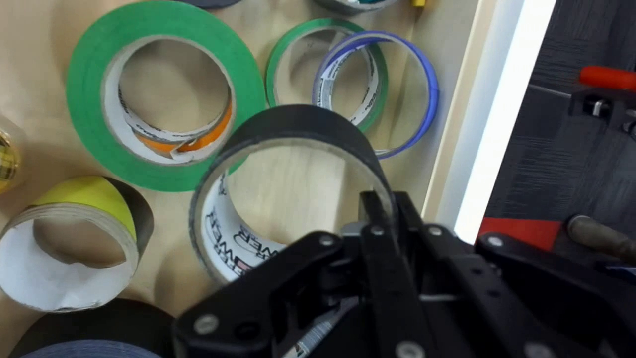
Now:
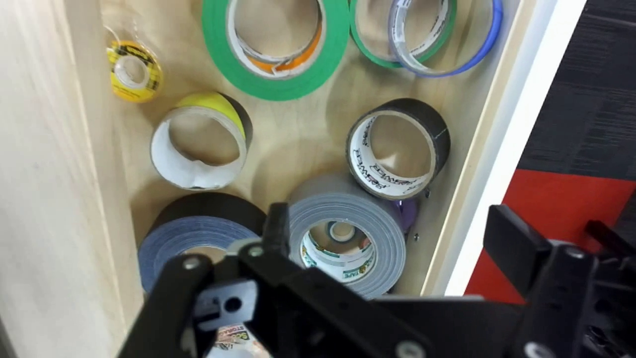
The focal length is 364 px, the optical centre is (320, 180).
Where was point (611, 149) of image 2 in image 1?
[535, 193]
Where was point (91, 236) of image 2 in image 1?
out of view
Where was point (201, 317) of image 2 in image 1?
on the gripper
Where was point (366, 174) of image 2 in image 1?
hidden
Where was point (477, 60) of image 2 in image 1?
[416, 141]
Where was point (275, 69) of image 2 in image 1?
[176, 152]
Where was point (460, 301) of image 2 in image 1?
on the gripper
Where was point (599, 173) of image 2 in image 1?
[527, 215]
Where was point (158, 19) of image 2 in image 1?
[15, 89]
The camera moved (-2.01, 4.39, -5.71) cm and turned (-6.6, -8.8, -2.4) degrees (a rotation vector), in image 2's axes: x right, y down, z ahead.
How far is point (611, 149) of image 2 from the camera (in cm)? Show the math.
Match in image 1: (535, 193)
Lens distortion: small
Without the rotation = (535, 193) rotated by (6.6, 8.8, 2.4) degrees = (619, 161)
Parallax in y = 161 − 149 = 12 px
Pixels from centre = 161 − 180 = -19 px
Depth = (focal length × move down − pixels from centre × move ahead) ÷ parallax = (364 × 4.39 − (-19) × (-5.71)) ÷ 12 = (1597.96 − 108.49) ÷ 12 = 1489.47 ÷ 12 = 124.1 cm
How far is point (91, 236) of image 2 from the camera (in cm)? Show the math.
Match in image 1: out of view, so can't triangulate
Estimated depth ≈ 24.4 cm
